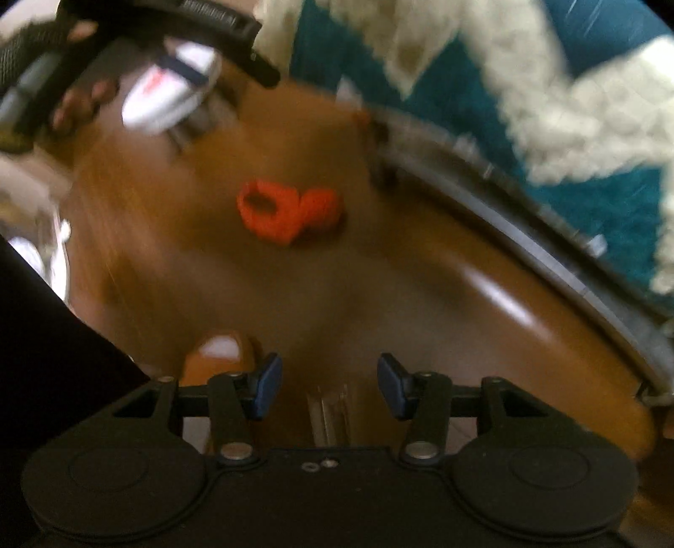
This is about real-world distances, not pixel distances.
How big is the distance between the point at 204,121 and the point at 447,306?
670 mm

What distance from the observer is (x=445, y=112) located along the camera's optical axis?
0.708ft

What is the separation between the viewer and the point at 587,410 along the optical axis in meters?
0.322

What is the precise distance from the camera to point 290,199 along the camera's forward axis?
1.591ft

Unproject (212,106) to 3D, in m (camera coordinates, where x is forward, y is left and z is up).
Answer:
(0.606, 0.276, 0.419)

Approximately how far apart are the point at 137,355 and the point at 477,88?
703 millimetres

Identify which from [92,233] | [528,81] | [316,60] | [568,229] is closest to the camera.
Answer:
[528,81]

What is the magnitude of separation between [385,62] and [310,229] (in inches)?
12.11

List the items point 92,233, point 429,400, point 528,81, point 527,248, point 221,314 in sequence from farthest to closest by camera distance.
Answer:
point 92,233 > point 221,314 > point 527,248 > point 528,81 > point 429,400

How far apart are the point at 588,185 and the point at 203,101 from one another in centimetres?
72.7

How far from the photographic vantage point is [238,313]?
51.1 centimetres

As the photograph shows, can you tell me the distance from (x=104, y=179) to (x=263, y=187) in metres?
0.704

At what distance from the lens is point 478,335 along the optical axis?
39.9cm

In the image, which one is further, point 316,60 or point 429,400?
point 316,60

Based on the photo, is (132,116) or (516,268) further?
(132,116)

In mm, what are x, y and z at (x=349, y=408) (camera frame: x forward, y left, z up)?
(425, -26, -173)

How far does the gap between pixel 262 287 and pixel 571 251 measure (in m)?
0.456

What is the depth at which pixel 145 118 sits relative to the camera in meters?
0.536

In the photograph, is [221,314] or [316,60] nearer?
[316,60]

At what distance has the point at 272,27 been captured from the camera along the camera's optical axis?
0.722 ft

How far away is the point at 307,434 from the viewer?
428 mm

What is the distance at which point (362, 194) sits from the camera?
50.3 cm

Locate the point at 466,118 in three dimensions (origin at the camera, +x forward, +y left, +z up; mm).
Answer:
(201, -105, 130)
